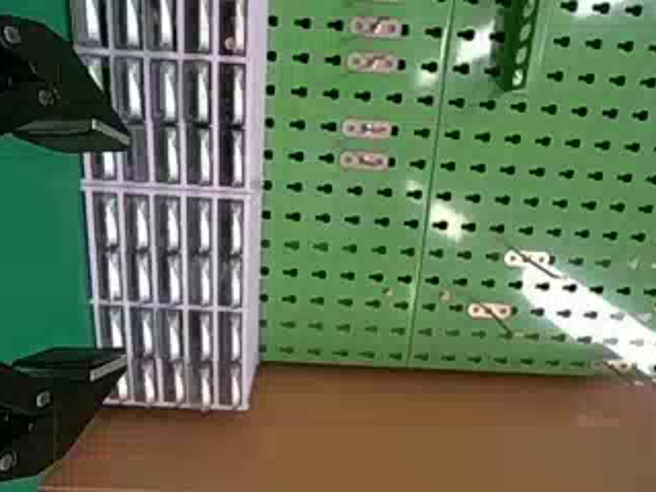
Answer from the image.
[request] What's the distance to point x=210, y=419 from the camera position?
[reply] 73.7 centimetres
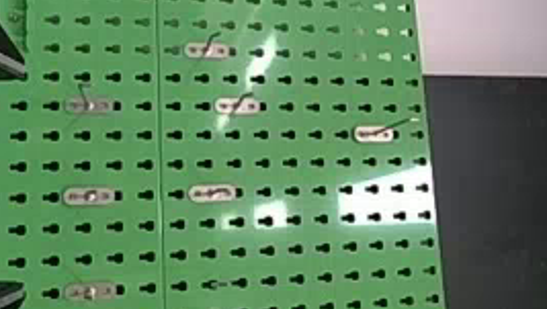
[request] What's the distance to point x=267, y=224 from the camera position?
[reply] 83.3 centimetres
